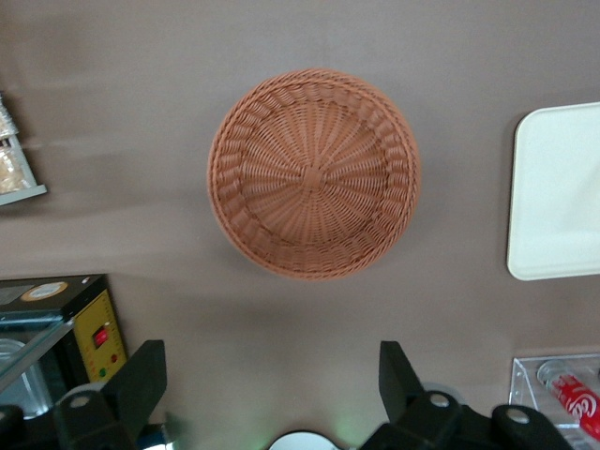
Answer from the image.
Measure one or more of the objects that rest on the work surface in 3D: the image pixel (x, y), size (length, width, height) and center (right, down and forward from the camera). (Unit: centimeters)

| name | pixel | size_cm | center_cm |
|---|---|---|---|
| round wicker basket | [313, 173] | [28.1, 27.8, 6.1] | [1.9, -6.5, 52.5] |

